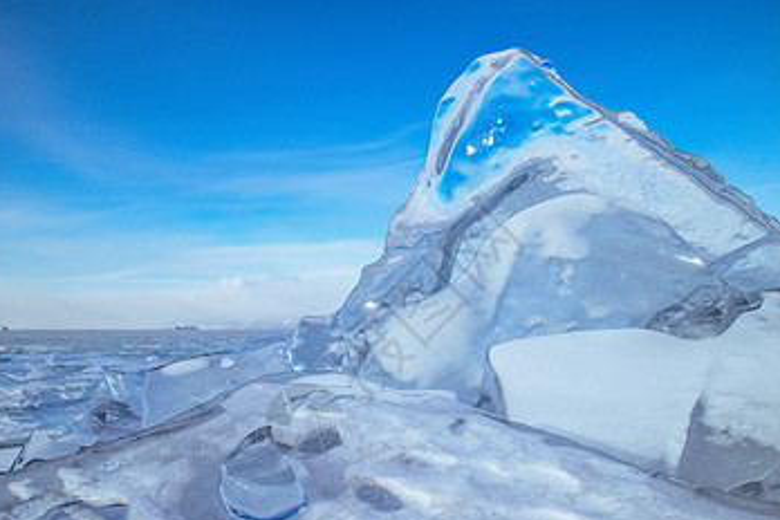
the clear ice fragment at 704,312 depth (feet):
3.6
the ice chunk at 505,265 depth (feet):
4.2
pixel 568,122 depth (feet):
4.9
